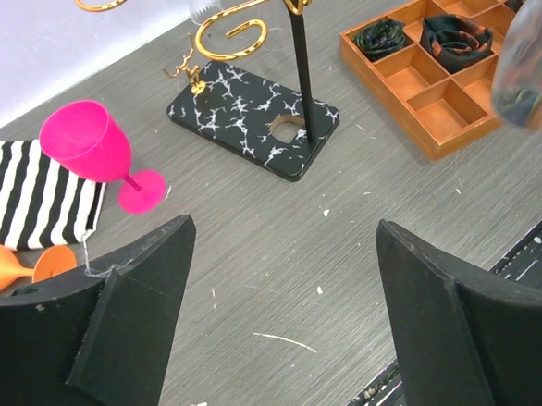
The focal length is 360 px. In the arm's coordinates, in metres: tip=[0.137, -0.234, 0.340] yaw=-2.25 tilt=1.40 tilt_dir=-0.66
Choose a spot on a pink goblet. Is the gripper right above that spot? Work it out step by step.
Pink goblet: at (80, 135)
Where the gripper would land: (316, 334)
Offset right in the image ≈ -0.286 m
Offset up in the image ≈ 0.221 m
Image right, in the arm's axes = (cos(yaw), sin(yaw)) = (cos(-2.25), sin(-2.25)) = (-0.628, -0.778)
Image up, in the arm's axes = (-sin(yaw), cos(yaw)) = (0.778, -0.628)
Move = offset right × image right + offset up × image up = -0.286 × (-0.628, -0.778) + 0.221 × (0.778, -0.628) = (0.352, 0.084) m
New position = tip + move = (0.137, -0.234) + (0.352, 0.084) = (0.489, -0.150) m
Distance to move = √(0.352² + 0.084²) = 0.362 m
Lined up (within 0.02 m)? 0.362 ≥ 0.02, so no
